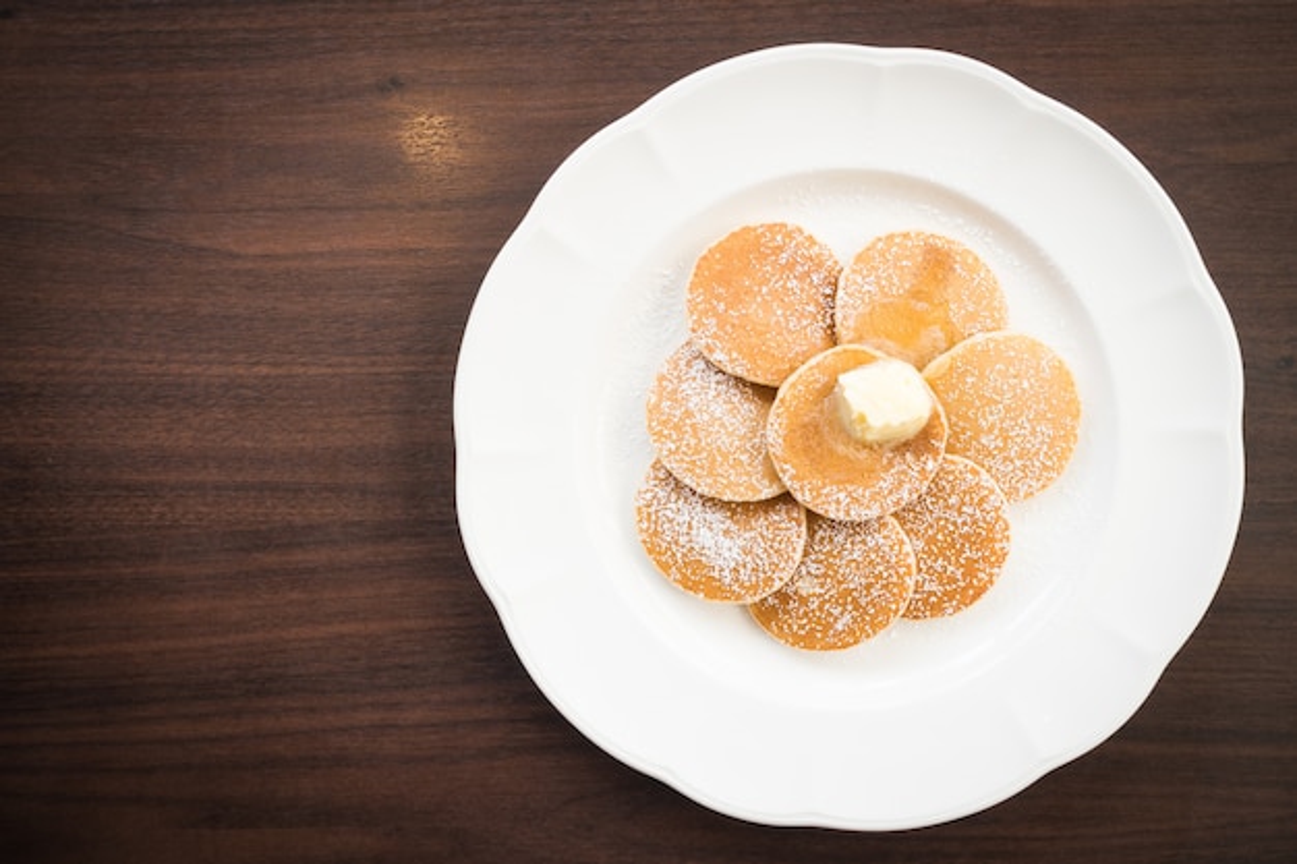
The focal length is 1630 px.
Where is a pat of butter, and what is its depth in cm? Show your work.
Location: (883, 402)
Opposite edges: (833, 398), (931, 405)
Span in the image = √((931 - 833)² + (405 - 398)²) = 98 px
Actual span ≈ 3.3 cm
Depth = focal length × actual span / span in the image = 1630 × 3.3 / 98 = 54.9 cm
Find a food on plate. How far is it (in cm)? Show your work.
Location: (846, 434)
Opposite edges: (659, 570), (1003, 322)
Span in the image = √((1003 - 659)² + (570 - 322)²) = 424 px
Actual span ≈ 15.0 cm
Depth = focal length × actual span / span in the image = 1630 × 15.0 / 424 = 57.7 cm
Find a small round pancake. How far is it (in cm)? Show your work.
Location: (842, 454)
Opposite edges: (780, 392), (912, 500)
Span in the image = √((912 - 780)² + (500 - 392)²) = 171 px
Actual span ≈ 5.9 cm
Depth = focal length × actual span / span in the image = 1630 × 5.9 / 171 = 56.2 cm
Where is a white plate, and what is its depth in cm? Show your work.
Location: (1070, 537)
Opposite edges: (454, 419), (1237, 450)
Span in the image = √((1237 - 454)² + (450 - 419)²) = 784 px
Actual span ≈ 27.9 cm
Depth = focal length × actual span / span in the image = 1630 × 27.9 / 784 = 58.0 cm
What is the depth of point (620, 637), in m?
0.584
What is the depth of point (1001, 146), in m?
0.577
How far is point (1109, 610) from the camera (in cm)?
58.3
